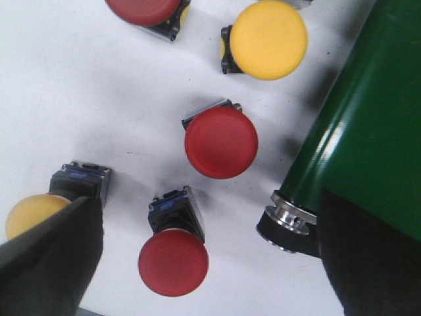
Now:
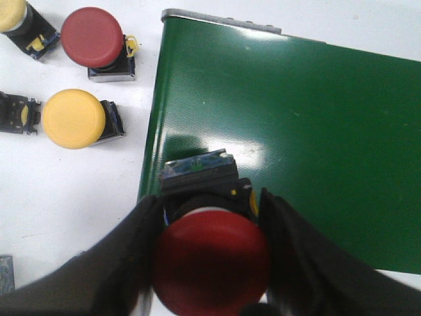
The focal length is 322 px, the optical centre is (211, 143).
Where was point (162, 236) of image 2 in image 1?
on the gripper
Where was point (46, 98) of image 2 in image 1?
[194, 1]
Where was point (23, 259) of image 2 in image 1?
[121, 176]
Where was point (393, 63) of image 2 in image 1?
out of view
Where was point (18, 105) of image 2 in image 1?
[184, 1]
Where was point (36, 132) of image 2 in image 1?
[174, 40]
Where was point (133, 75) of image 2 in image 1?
[309, 2]
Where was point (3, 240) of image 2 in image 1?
[106, 150]
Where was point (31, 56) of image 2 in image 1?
out of view
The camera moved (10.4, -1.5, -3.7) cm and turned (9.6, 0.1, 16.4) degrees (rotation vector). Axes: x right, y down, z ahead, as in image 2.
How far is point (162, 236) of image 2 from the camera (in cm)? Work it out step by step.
In image 1: it moves with the camera, so can't triangulate
Depth by eye ≈ 10.5 cm
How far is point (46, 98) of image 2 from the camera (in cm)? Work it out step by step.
In image 1: (194, 1)
Lens distortion: small
Corrected for the turn = (194, 1) rotated by (-9.6, -0.1, -16.4) degrees = (165, 71)
Shift in x = 165 − 46 = 119 px
Pixels from centre = 165 − 211 = -46 px
Depth = (focal length × move right − pixels from centre × move ahead) / shift = (322 × 10.4 − (-46) × (-3.7)) / 119 = (3348.8 − 170.2) / 119 = 3178.6 / 119 = 26.7 cm
